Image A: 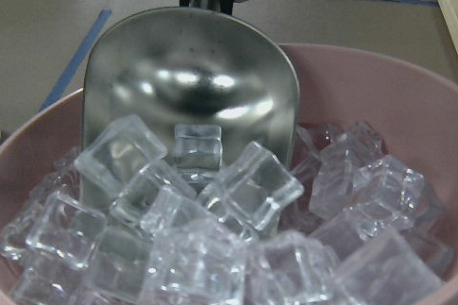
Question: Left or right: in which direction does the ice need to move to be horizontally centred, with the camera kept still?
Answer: right

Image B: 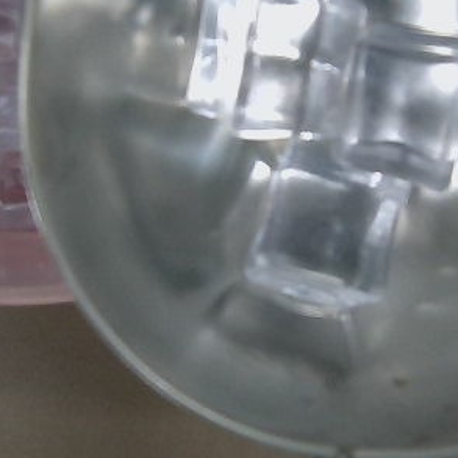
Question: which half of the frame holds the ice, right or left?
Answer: right

